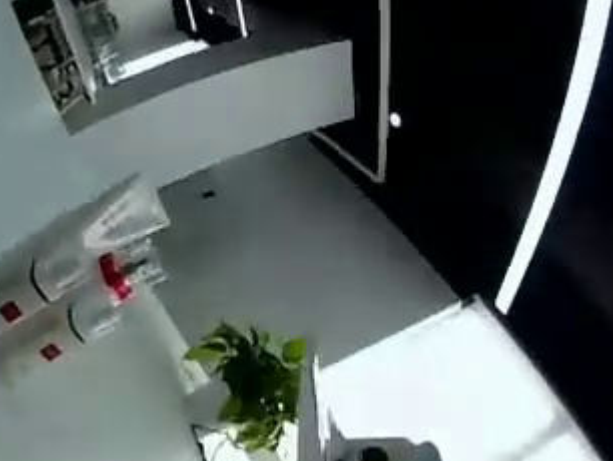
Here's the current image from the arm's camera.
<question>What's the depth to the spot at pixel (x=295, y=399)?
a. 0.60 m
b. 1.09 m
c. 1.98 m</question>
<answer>b.</answer>
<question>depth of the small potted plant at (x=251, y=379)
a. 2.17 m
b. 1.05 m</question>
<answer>b.</answer>
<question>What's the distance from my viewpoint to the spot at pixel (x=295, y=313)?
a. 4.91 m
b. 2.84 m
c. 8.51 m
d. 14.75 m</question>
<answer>b.</answer>
